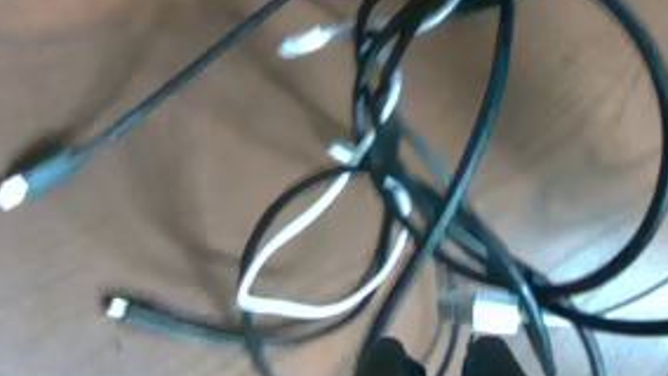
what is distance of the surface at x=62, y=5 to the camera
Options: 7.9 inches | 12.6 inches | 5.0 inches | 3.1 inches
12.6 inches
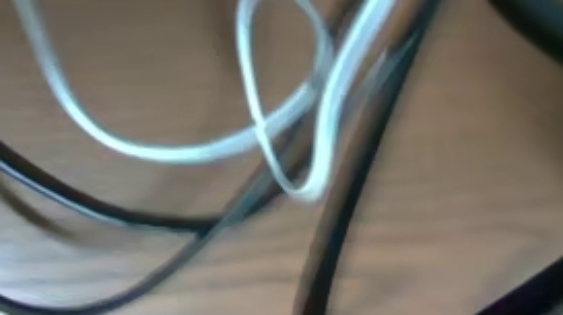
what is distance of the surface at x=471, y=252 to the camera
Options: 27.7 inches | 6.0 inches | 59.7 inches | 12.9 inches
12.9 inches
